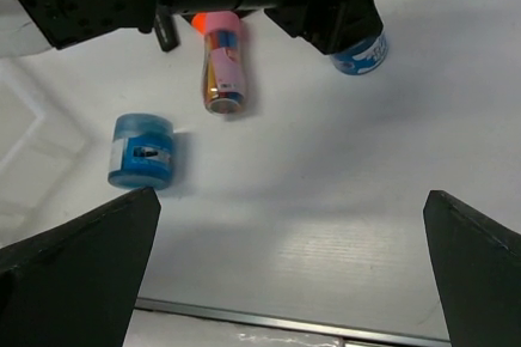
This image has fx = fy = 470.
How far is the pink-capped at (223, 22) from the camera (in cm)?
55.3
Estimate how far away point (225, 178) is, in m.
0.51
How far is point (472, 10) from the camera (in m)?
0.48
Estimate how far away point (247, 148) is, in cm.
51.4
